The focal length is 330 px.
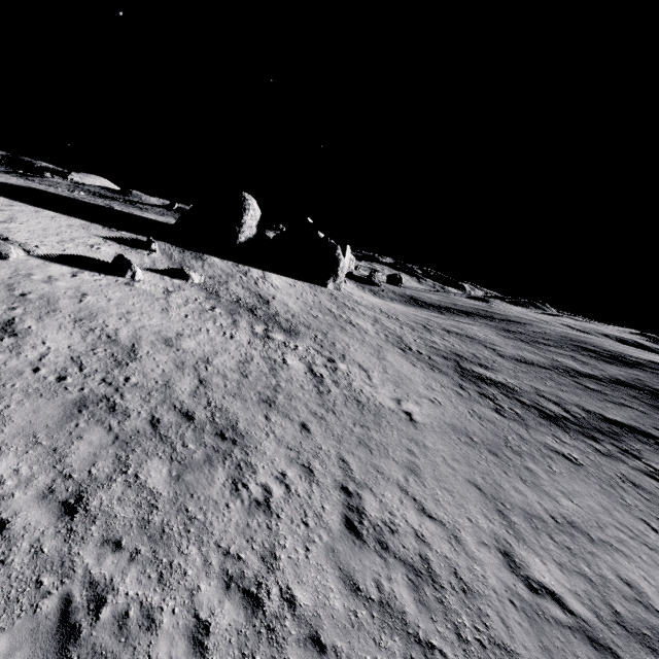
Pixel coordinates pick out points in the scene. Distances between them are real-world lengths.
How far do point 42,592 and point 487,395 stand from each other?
22.5m

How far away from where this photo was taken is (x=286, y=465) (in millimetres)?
9961

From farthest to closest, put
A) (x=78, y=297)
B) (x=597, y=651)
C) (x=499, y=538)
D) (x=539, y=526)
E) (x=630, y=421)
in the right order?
(x=630, y=421)
(x=78, y=297)
(x=539, y=526)
(x=499, y=538)
(x=597, y=651)

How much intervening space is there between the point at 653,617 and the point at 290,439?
1073 centimetres

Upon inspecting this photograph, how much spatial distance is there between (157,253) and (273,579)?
996 inches

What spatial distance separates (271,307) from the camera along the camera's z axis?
2598cm

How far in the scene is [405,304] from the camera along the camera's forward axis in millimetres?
75938

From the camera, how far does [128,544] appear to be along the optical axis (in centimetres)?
636

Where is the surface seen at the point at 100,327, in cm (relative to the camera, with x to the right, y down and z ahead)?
(-946, -6, 1360)

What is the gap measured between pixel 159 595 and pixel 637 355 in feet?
216

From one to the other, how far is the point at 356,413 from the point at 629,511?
11.3 meters

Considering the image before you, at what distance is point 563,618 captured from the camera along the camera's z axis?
7.77 m

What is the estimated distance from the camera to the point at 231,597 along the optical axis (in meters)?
6.08

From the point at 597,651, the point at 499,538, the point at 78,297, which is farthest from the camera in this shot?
the point at 78,297

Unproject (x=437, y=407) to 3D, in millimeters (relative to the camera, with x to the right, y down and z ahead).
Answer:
(5878, 4247, 18000)

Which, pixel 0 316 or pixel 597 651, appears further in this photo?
pixel 0 316

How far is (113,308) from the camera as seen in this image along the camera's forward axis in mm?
15562

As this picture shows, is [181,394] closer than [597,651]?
No

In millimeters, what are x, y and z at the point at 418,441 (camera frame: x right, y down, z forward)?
(3761, 4718, 13914)

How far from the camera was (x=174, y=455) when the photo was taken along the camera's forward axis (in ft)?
29.0

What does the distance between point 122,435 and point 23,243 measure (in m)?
14.6

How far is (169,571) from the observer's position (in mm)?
6145

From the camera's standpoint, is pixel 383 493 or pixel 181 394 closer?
pixel 383 493
